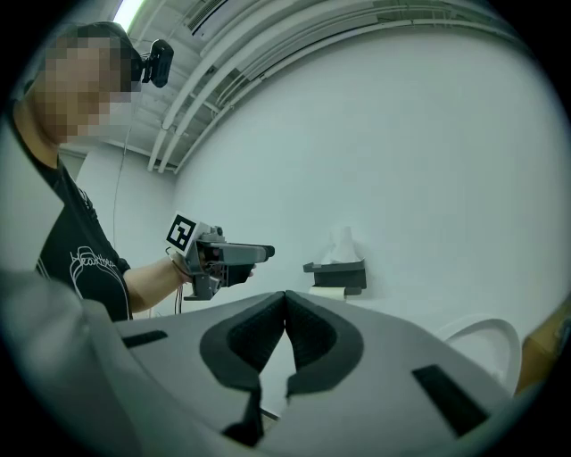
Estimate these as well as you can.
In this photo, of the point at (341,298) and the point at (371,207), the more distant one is the point at (371,207).
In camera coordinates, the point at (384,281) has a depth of 333 millimetres.
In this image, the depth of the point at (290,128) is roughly 615 millimetres.
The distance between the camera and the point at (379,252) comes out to 356 millimetres.
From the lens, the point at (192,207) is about 1158 millimetres away.
